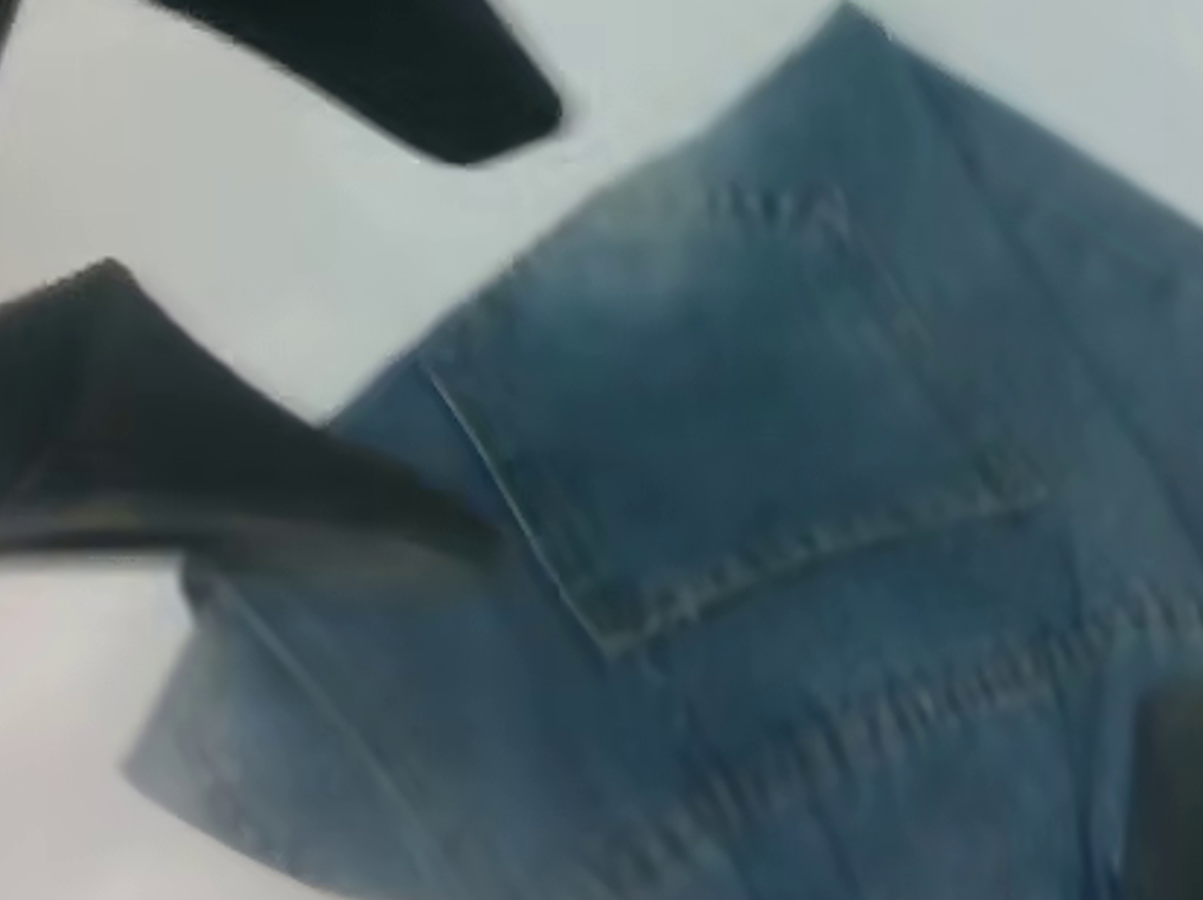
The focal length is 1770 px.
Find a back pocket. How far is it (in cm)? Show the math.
Position in the image: (712, 406)
Edges: (525, 526), (902, 300)
Size in the image = sqrt((902 - 525)**2 + (526 - 300)**2) = 440 px
Actual size ~ 11.8 cm
Depth = focal length * actual size / size in the image = 1770 * 11.8 / 440 = 47.5 cm
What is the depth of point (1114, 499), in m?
0.440
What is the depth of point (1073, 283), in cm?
47.2
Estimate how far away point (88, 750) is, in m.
0.481
